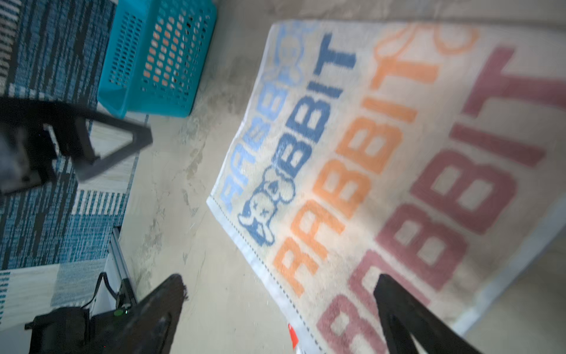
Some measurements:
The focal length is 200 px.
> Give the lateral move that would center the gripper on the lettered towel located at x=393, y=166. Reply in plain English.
The side offset from the fingertips to the lettered towel located at x=393, y=166 works out to 87mm to the right.
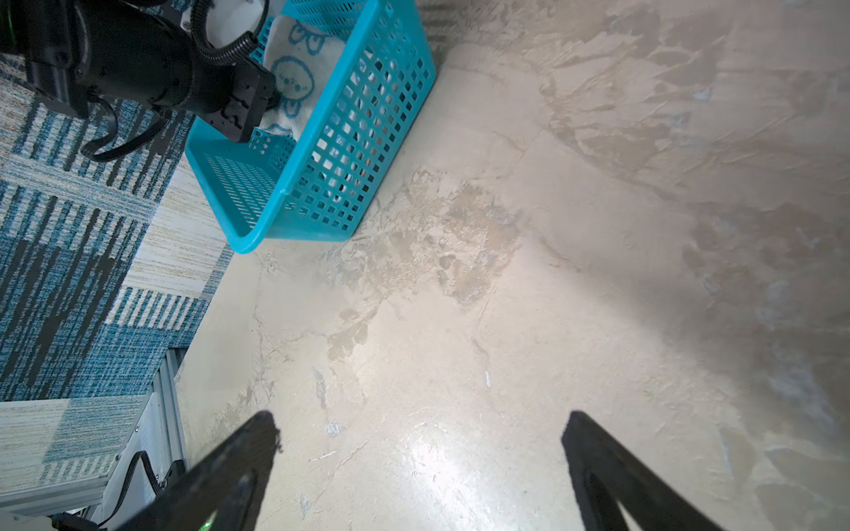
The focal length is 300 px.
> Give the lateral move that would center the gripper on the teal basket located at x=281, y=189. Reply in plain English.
The side offset from the fingertips to the teal basket located at x=281, y=189 works out to 98mm to the left.
